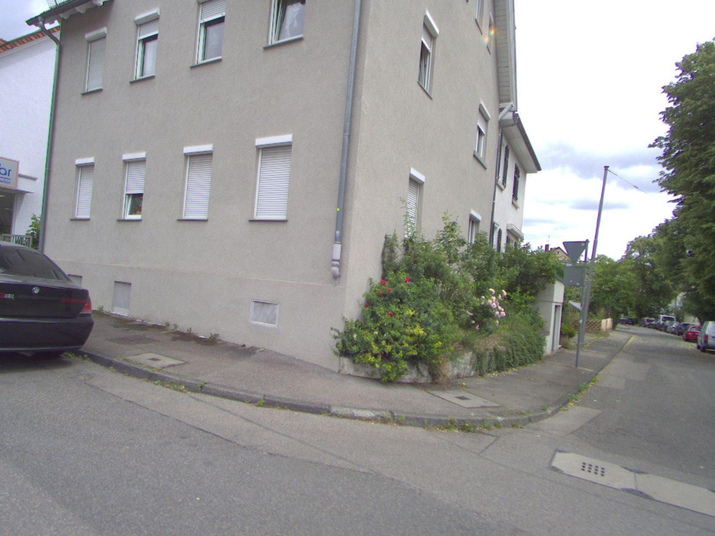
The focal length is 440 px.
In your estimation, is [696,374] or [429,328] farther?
[696,374]

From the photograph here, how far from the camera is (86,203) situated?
34.1 ft

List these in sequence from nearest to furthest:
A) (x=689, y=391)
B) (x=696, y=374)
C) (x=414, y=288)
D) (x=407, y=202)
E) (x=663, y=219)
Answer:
(x=414, y=288) < (x=407, y=202) < (x=689, y=391) < (x=696, y=374) < (x=663, y=219)

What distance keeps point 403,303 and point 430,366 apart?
1164 mm

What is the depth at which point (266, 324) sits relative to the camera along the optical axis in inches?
289

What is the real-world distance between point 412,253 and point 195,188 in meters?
4.42

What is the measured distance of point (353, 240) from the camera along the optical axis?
6695 mm

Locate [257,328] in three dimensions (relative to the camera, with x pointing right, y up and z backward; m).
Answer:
(-1.71, -0.98, -7.42)

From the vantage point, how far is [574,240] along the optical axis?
14.0m

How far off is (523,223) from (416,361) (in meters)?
15.3

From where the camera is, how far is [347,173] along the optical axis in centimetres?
671

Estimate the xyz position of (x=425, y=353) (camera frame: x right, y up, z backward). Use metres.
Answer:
(1.06, -1.29, -6.92)

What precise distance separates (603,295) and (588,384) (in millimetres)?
42909

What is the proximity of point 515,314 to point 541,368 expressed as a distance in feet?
7.62

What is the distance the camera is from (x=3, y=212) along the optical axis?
23.1 metres

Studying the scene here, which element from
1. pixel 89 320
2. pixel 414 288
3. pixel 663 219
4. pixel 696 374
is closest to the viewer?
pixel 89 320

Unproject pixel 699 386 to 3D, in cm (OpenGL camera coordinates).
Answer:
(886, -297, -1180)

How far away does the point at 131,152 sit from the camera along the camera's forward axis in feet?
30.9

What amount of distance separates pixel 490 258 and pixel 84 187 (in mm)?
9883

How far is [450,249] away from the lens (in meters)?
8.36

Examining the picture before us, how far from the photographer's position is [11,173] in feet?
48.2

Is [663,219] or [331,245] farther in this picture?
[663,219]

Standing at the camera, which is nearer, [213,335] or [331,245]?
[331,245]
